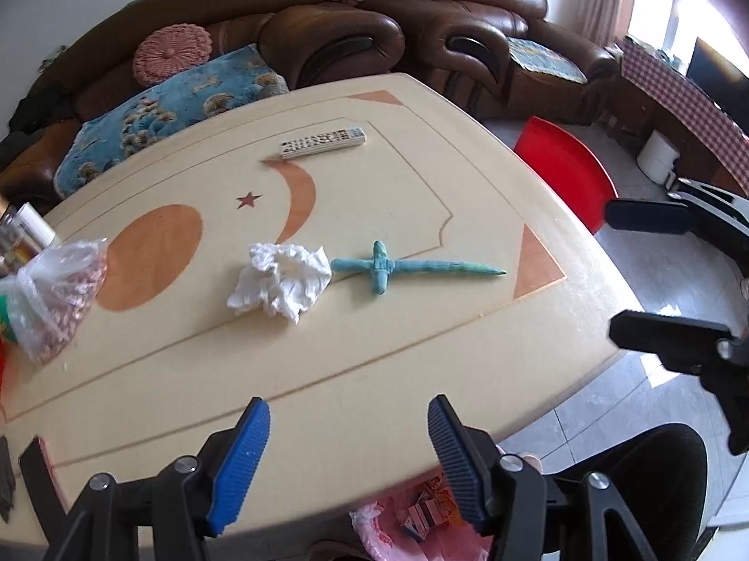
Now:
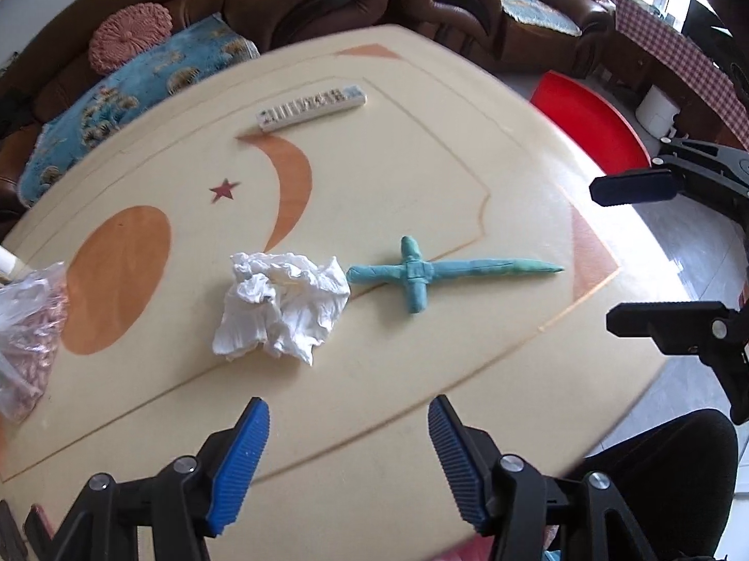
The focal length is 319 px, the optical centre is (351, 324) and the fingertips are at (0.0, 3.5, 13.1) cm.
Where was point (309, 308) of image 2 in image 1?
[300, 282]
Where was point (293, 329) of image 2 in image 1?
[287, 292]
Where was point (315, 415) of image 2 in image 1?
[294, 361]
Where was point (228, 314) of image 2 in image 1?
[241, 284]
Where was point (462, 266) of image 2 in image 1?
[418, 264]
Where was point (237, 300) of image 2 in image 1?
[249, 274]
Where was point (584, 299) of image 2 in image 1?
[525, 297]
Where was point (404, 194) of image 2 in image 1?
[383, 212]
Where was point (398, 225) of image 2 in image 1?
[375, 234]
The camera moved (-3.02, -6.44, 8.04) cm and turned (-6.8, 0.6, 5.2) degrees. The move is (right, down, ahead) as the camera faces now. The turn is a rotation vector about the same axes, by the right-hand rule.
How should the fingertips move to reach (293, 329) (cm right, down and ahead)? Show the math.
In image 1: (287, 292)
Lens distortion: small
Corrected for the turn = (287, 292) rotated by (6.8, -0.6, -5.2) degrees = (278, 259)
Disparity in y = 259 - 329 = -70 px
Pixels from centre = 259 - 324 = -65 px
Depth = (focal length * move down - pixels from centre * move ahead) / disparity = (319 * (-6.44) - (-65) * 8.04) / (-70) = (-2054.36 - (-522.6)) / (-70) = -1531.76 / (-70) = 21.9 cm
Right of the camera = (x - centre x) * depth / focal length = (293 - 351) * 21.9 / 319 = -4.0 cm
Down from the camera = (y - centre y) * depth / focal length = (329 - 324) * 21.9 / 319 = 0.3 cm
From the fingertips = (right, down, depth) - fingertips = (-4.0, 0.3, 21.9) - (0.0, 3.5, 13.1) = (-4.0, -3.2, 8.8) cm
Is that point where the fingertips would close? no
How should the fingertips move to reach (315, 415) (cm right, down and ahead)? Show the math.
In image 1: (294, 361)
Lens distortion: small
Corrected for the turn = (294, 361) rotated by (6.8, -0.6, -5.2) degrees = (293, 328)
Disparity in y = 328 - 415 = -87 px
Pixels from centre = 328 - 324 = 4 px
Depth = (focal length * move down - pixels from centre * move ahead) / disparity = (319 * (-6.44) - 4 * 8.04) / (-87) = (-2054.36 - 32.16) / (-87) = -2086.52 / (-87) = 24.0 cm
Right of the camera: about -2.8 cm
Down from the camera: about 7.0 cm
From the fingertips = (right, down, depth) - fingertips = (-2.8, 7.0, 24.0) - (0.0, 3.5, 13.1) = (-2.8, 3.5, 10.9) cm
Is that point where the fingertips would close? no
